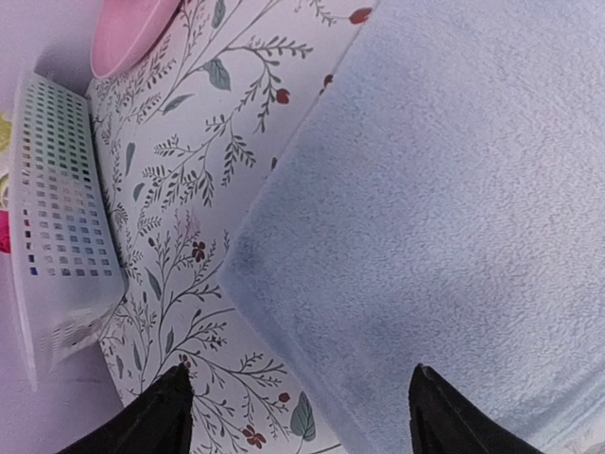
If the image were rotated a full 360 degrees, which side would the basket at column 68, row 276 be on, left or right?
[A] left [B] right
A
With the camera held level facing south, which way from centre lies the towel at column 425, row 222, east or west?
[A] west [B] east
A
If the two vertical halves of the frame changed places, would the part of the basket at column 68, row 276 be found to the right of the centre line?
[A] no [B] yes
B
